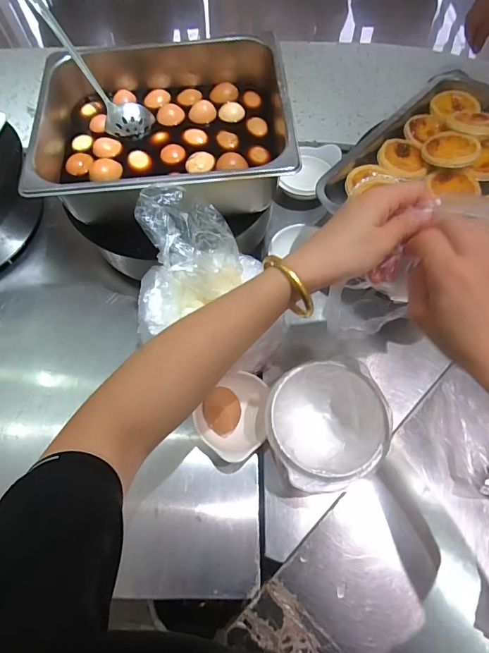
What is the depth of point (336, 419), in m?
0.43
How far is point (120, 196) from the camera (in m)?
0.49
